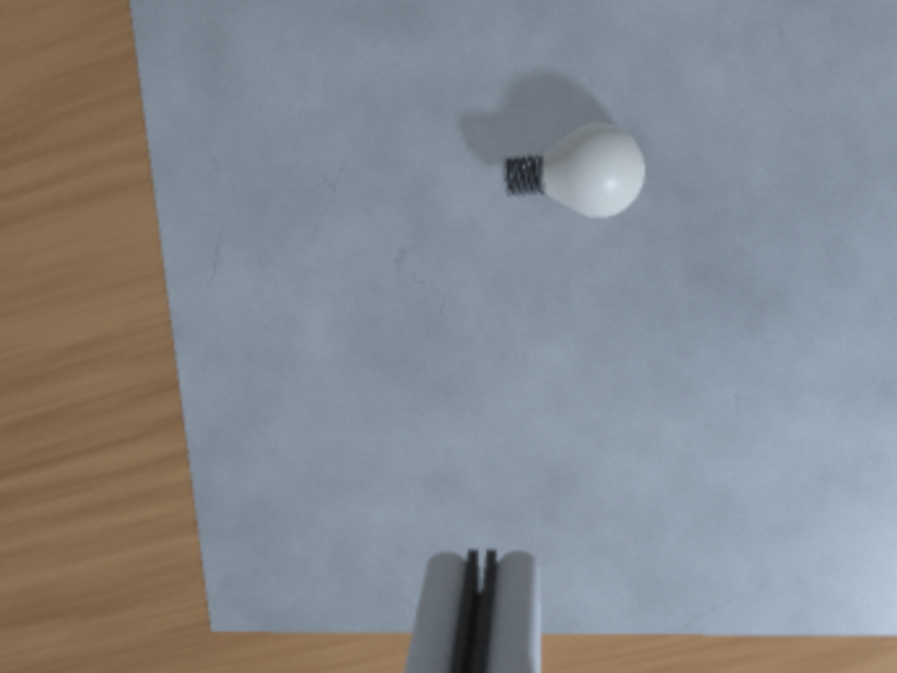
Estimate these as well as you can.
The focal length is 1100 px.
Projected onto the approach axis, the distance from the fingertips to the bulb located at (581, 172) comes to 255 millimetres.
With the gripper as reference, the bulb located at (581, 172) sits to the right.
